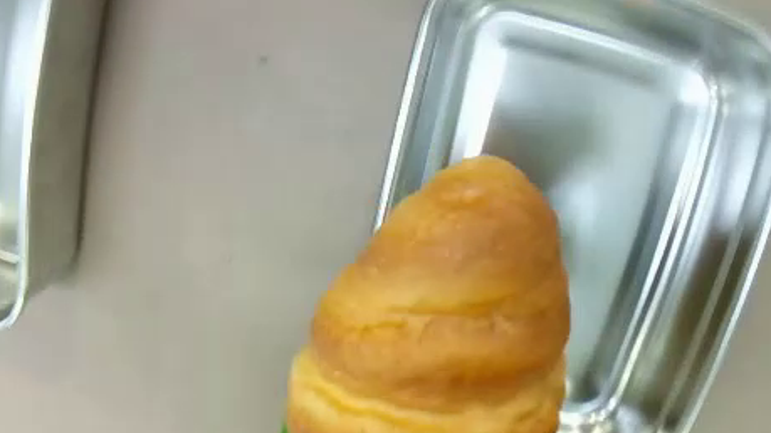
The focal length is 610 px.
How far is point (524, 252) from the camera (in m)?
0.097
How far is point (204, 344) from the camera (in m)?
0.277
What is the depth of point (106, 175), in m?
0.256
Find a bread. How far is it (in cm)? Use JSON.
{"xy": [427, 380], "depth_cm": 9.4}
